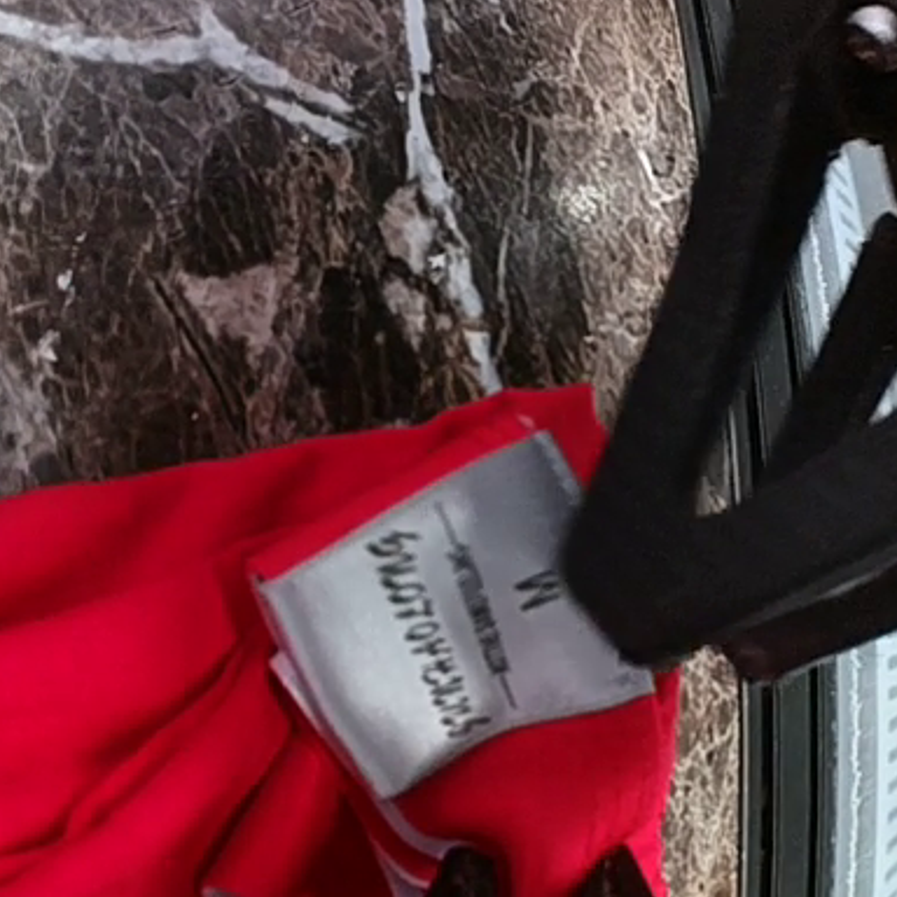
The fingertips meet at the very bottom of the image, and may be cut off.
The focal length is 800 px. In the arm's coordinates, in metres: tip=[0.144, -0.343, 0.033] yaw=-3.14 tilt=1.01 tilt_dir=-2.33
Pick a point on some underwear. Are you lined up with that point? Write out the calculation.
Underwear: pixel (106, 774)
Where the gripper would land, going straight down: (431, 849)
Error right in the picture ≈ -0.049 m
Error up in the picture ≈ 0.015 m
Picture right, in the arm's axes = (cos(yaw), sin(yaw)) = (cos(-3.14), sin(-3.14)) = (-1.000, -0.002)
Picture up, in the arm's axes = (-sin(yaw), cos(yaw)) = (0.002, -1.000)
Move = error right × picture right + error up × picture up = -0.049 × (-1.000, -0.002) + 0.015 × (0.002, -1.000) = (0.049, -0.015) m
New position = tip + move = (0.144, -0.343) + (0.049, -0.015) = (0.193, -0.358) m
Length of the move = √(0.049² + (-0.015)²) = 0.051 m
Lined up (within 0.02 m)? 0.051 ≥ 0.02, so no
